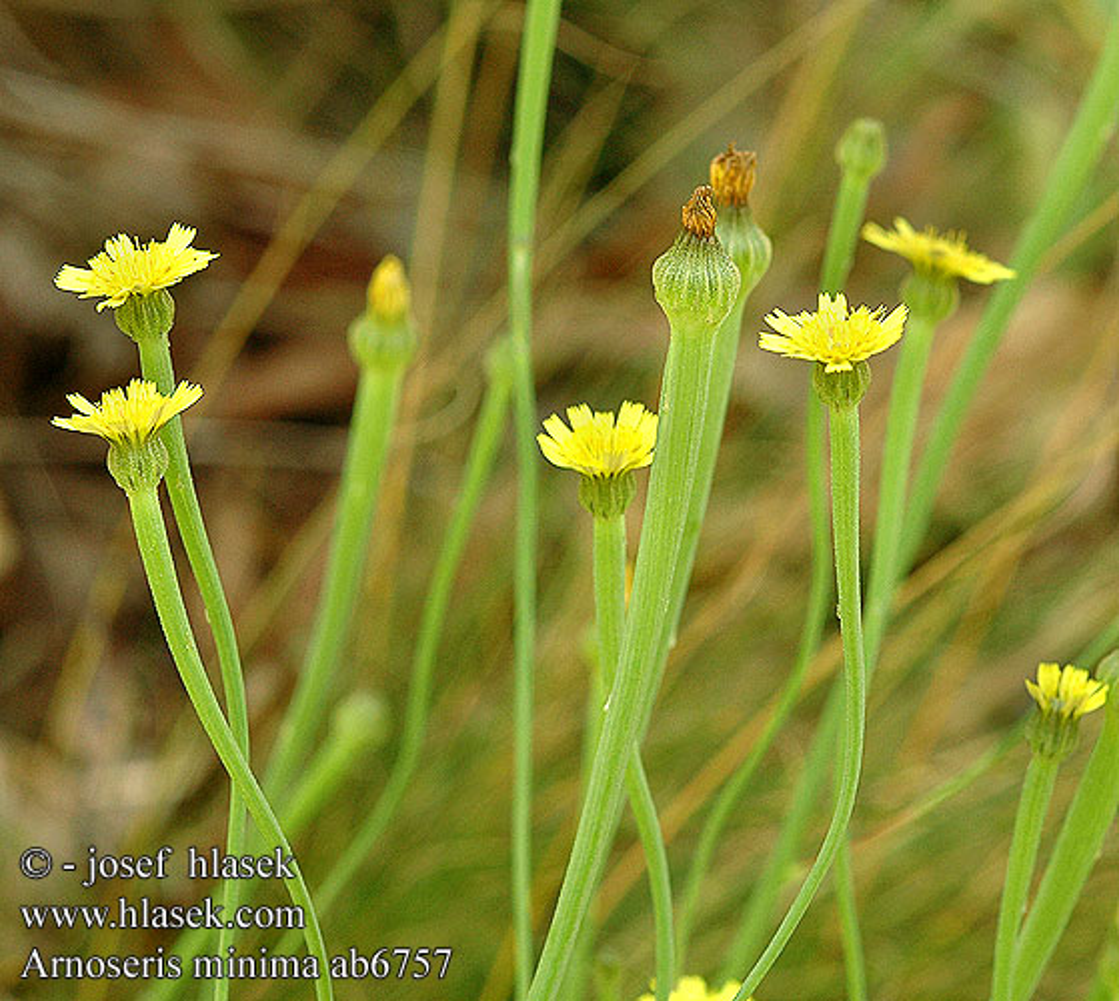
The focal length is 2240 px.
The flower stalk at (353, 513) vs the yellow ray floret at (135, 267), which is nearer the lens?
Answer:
Of the two, the flower stalk at (353, 513) and the yellow ray floret at (135, 267), the one nearest the camera is the yellow ray floret.
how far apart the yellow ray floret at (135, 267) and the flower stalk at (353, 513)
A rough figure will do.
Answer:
A string stretched from the yellow ray floret at (135, 267) to the flower stalk at (353, 513) would measure 3 cm.
